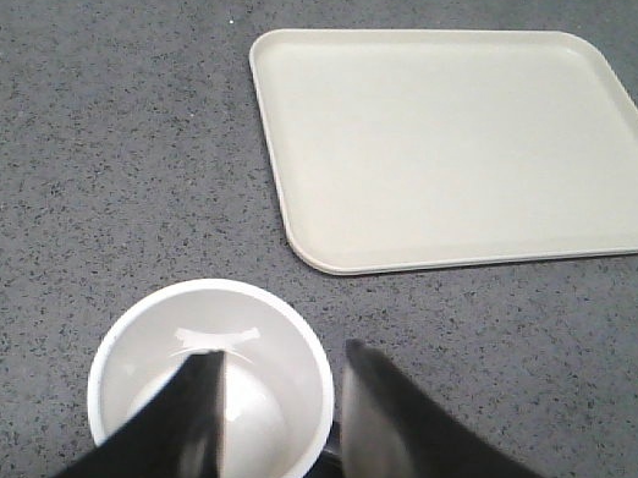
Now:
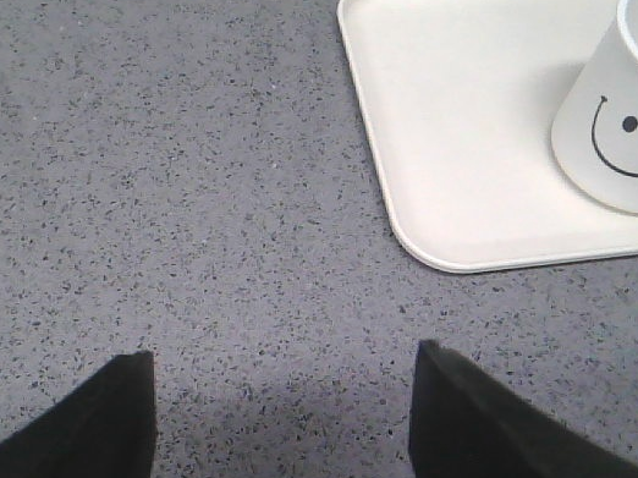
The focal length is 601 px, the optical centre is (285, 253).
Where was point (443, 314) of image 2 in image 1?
[325, 309]
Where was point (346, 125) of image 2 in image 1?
[253, 151]
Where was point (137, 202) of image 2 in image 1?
[64, 209]
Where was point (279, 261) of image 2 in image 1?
[189, 262]
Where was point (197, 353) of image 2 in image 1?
hidden
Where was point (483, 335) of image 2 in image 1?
[356, 326]
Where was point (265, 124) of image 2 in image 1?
[183, 146]
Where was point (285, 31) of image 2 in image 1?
[204, 68]
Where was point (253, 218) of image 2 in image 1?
[168, 226]
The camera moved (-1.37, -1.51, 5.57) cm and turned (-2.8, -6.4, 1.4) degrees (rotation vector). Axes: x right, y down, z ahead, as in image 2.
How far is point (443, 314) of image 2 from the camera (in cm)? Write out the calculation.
Match in image 1: (325, 309)
Lens distortion: small
Corrected for the turn = (325, 309) rotated by (2.8, 6.4, -1.4) degrees = (394, 278)
Disparity in x = 394 - 443 = -49 px
Pixels from centre = 394 - 285 = 109 px
Depth = (focal length · move right - pixels from centre · move ahead) / disparity = (601 · (-1.37) - 109 · 5.57) / (-49) = (-823.37 - 607.13) / (-49) = -1430.5 / (-49) = 29.2 cm
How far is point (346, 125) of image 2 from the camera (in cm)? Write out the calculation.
Match in image 1: (253, 151)
Lens distortion: small
Corrected for the turn = (253, 151) rotated by (2.8, 6.4, -1.4) degrees = (317, 120)
Disparity in x = 317 - 346 = -29 px
Pixels from centre = 317 - 285 = 32 px
Depth = (focal length · move right - pixels from centre · move ahead) / disparity = (601 · (-1.37) - 32 · 5.57) / (-29) = (-823.37 - 178.24) / (-29) = -1001.61 / (-29) = 34.5 cm
